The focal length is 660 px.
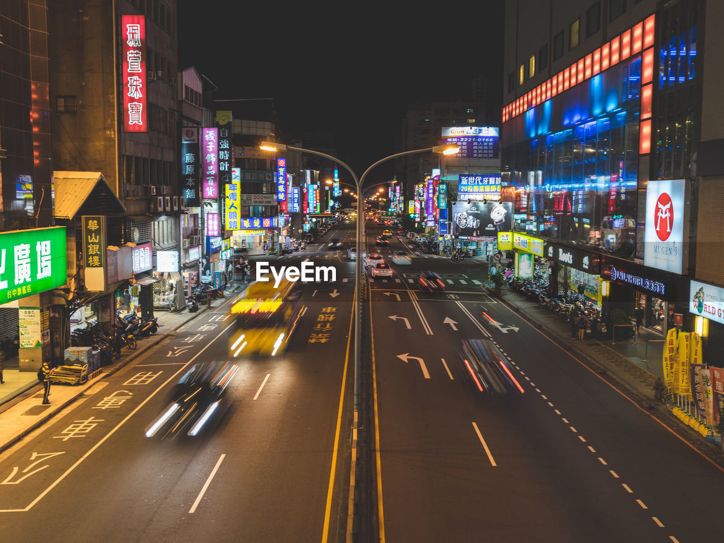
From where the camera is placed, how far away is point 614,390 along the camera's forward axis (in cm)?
2423

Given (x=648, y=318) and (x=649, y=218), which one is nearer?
(x=649, y=218)

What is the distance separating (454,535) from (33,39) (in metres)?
23.5

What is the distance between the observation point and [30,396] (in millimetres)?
23171

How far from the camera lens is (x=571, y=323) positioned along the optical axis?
116 ft

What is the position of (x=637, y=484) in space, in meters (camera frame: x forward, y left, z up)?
(15.58, -6.48, -5.01)

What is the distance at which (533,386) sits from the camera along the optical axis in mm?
24593

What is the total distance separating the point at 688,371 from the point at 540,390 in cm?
506

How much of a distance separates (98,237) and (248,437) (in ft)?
42.7

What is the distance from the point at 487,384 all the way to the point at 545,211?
27112mm

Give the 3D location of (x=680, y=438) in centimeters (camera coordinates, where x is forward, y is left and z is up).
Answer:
(1898, -913, -478)

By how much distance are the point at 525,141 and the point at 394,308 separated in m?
19.1

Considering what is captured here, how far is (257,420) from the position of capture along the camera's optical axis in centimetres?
2055

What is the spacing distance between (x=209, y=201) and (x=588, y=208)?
97.1ft

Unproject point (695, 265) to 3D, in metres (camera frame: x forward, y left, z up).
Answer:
(24.18, -12.16, 0.23)

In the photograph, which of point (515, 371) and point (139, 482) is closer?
point (139, 482)

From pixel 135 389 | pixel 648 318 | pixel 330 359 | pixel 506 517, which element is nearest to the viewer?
pixel 506 517

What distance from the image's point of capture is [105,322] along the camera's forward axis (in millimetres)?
32599

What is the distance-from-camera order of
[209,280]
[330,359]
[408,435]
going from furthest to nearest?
[209,280] → [330,359] → [408,435]

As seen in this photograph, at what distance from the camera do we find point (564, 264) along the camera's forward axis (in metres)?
44.3

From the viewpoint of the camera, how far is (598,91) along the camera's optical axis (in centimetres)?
3700

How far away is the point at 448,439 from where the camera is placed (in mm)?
18680

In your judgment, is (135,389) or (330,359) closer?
(135,389)
